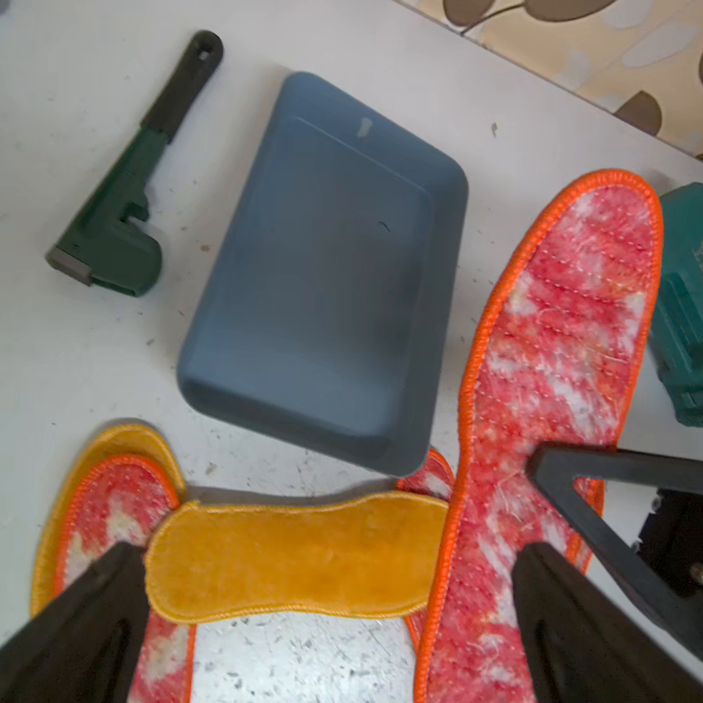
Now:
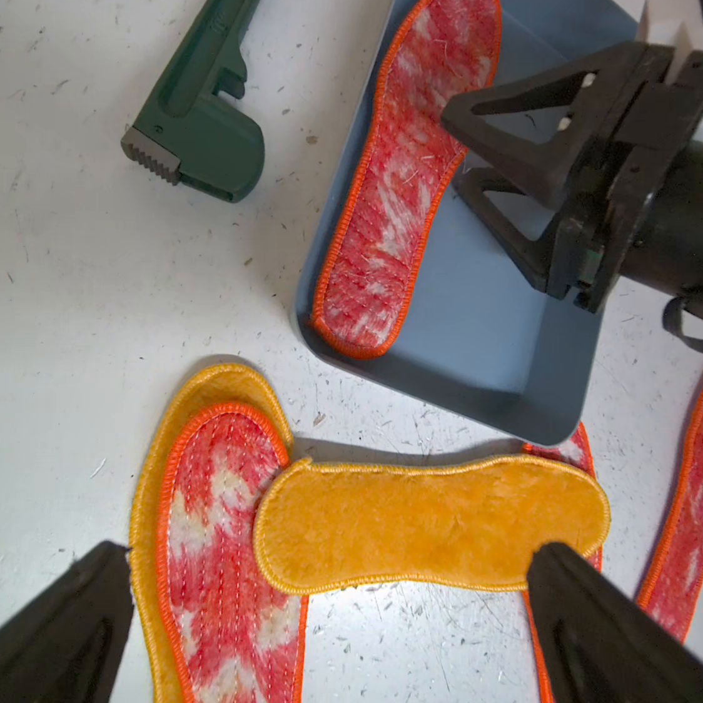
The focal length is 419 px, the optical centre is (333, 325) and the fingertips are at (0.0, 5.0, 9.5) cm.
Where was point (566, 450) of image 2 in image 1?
[434, 485]
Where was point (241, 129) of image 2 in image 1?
[141, 243]
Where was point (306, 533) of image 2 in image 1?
[191, 566]
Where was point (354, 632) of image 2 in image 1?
[246, 667]
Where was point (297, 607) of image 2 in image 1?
[184, 638]
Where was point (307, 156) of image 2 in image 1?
[201, 259]
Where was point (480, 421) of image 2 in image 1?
[350, 462]
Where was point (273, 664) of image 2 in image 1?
[161, 694]
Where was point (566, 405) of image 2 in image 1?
[418, 434]
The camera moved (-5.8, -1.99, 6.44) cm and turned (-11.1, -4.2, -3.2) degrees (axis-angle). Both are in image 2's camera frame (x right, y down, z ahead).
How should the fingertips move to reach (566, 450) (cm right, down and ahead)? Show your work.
Same point in image 1: (434, 485)
Lens distortion: small
Corrected for the turn = (434, 485) rotated by (11.1, 4.2, 3.2) degrees = (454, 405)
Shift in x = 454 − 566 = -112 px
Pixels from centre = 454 − 333 = 121 px
Depth = (focal length × move right − pixels from centre × move ahead) ÷ shift = (419 × (-5.8) − 121 × 6.44) ÷ (-112) = (-2430.2 − 779.24) ÷ (-112) = -3209.44 ÷ (-112) = 28.7 cm
Right of the camera ≈ 16.0 cm
Down from the camera ≈ 8.0 cm
Offset = (right, down, depth) − fingertips = (16.0, 8.0, 28.7) − (0.0, 5.0, 9.5) = (16.0, 3.0, 19.2) cm
Would the fingertips close on that exact spot? no
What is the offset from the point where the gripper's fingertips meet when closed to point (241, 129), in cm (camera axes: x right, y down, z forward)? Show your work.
Same point in image 1: (141, 243)
Lens distortion: small
Corrected for the turn = (141, 243) rotated by (11.1, 4.2, 3.2) degrees = (174, 148)
Shift in x = 174 − 241 = -67 px
Pixels from centre = 174 − 333 = -159 px
Depth = (focal length × move right − pixels from centre × move ahead) ÷ shift = (419 × (-5.8) − (-159) × 6.44) ÷ (-67) = (-2430.2 − (-1023.96)) ÷ (-67) = -1406.24 ÷ (-67) = 21.0 cm
Right of the camera ≈ -4.6 cm
Down from the camera ≈ -9.2 cm
Offset = (right, down, depth) − fingertips = (-4.6, -9.2, 21.0) − (0.0, 5.0, 9.5) = (-4.6, -14.2, 11.5) cm
Would the fingertips close on that exact spot? no
